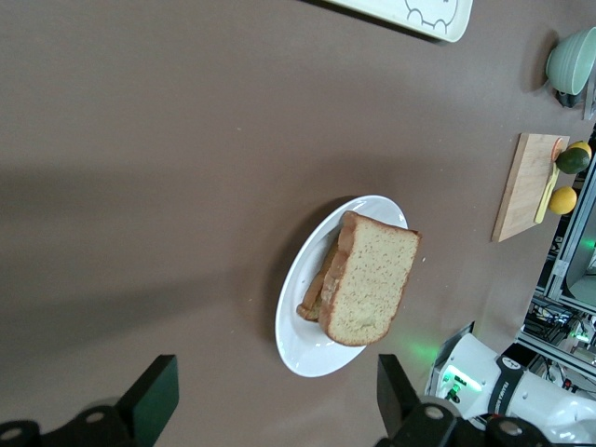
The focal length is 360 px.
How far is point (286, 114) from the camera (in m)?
0.32
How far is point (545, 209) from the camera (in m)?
0.97
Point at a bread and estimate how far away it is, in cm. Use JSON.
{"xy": [367, 275], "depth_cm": 37.6}
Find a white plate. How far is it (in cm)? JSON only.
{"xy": [309, 353], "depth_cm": 42.0}
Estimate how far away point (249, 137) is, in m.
0.30
